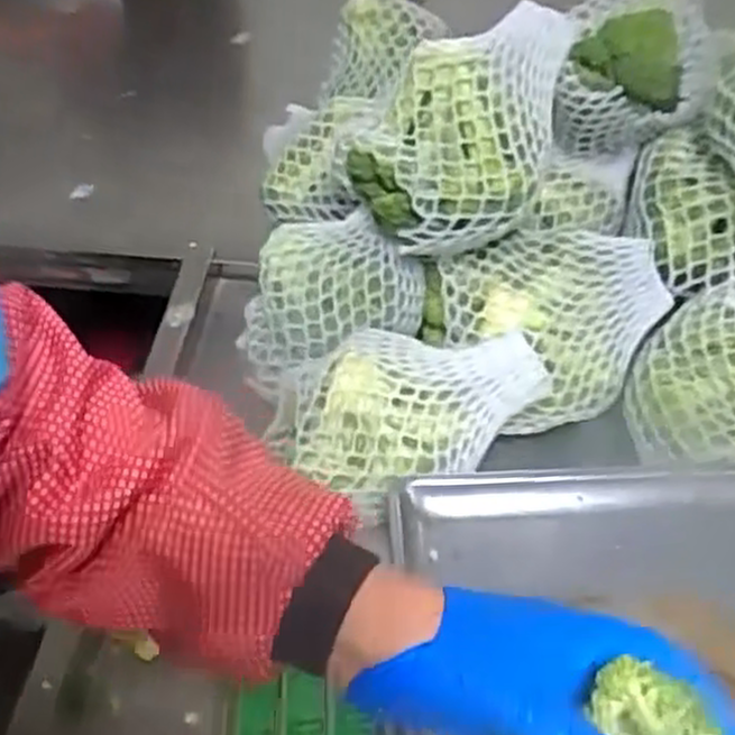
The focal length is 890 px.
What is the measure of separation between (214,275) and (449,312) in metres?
0.249

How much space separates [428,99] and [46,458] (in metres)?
0.361

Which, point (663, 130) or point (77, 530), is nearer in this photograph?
point (77, 530)

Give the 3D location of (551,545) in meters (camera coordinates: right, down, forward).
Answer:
(0.099, 0.098, 0.485)

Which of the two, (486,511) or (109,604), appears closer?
(109,604)

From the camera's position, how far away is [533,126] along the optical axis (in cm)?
60.7

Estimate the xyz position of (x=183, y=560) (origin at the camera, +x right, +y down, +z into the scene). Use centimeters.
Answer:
(-7.0, 7.4, 33.4)

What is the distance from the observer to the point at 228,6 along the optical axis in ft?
3.807

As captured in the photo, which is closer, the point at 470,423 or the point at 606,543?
the point at 606,543

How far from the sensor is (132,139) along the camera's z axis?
1.238 meters

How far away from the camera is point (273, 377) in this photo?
0.638 m

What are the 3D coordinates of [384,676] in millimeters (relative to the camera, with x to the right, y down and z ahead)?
(6, 122, 344)

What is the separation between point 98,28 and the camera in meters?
1.242

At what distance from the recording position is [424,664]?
0.342 meters

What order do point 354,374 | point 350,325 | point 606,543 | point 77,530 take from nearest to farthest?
point 77,530
point 606,543
point 354,374
point 350,325

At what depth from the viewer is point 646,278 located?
2.069ft

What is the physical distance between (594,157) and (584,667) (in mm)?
467

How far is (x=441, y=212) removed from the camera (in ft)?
1.896

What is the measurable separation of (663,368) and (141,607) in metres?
0.396

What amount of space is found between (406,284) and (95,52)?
81.4 cm

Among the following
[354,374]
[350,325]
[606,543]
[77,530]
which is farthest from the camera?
[350,325]

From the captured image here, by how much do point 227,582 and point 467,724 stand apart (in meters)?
0.108

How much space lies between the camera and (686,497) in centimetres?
49.4
